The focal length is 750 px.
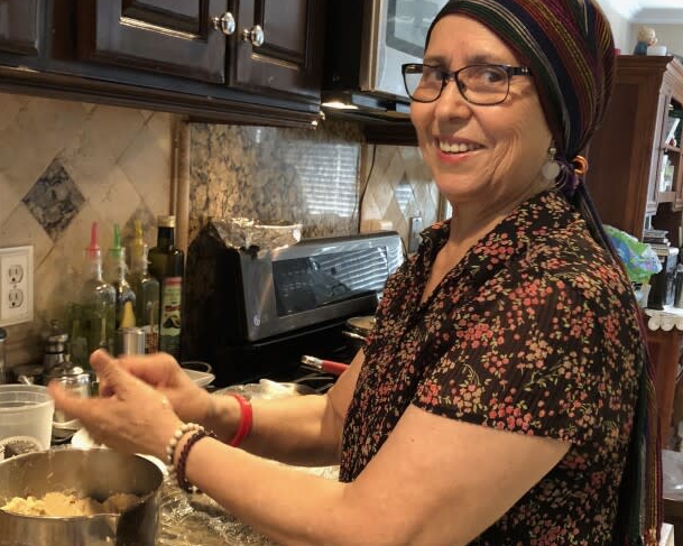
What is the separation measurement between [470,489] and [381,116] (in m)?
1.64

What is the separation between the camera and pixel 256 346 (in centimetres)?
178

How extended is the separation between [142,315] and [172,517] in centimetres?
64

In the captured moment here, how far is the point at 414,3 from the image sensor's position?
176cm

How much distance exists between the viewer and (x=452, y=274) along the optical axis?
0.84m

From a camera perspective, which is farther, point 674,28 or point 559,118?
point 674,28

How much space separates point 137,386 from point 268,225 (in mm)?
1069

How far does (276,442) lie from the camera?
42.8 inches

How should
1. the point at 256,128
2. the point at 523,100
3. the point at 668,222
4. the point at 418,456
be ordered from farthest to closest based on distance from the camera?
the point at 668,222 → the point at 256,128 → the point at 523,100 → the point at 418,456

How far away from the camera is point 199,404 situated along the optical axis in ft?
3.33

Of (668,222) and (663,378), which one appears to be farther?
(668,222)

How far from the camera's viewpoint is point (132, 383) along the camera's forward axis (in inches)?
33.3

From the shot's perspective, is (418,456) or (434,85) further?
(434,85)

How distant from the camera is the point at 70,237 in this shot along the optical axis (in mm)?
1515

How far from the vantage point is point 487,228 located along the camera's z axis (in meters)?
0.91

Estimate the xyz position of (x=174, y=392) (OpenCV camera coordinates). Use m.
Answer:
(-0.22, 0.16, 1.00)

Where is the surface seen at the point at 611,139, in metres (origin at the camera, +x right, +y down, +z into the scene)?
(1.44, -0.71, 4.00)

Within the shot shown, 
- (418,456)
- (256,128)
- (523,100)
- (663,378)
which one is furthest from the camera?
(663,378)

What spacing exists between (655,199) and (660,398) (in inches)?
43.8

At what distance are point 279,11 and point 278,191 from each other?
77cm

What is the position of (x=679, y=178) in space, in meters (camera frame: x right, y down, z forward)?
(2.24, -0.62, 4.97)

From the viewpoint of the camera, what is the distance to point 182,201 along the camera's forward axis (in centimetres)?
176

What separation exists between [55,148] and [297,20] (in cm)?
53
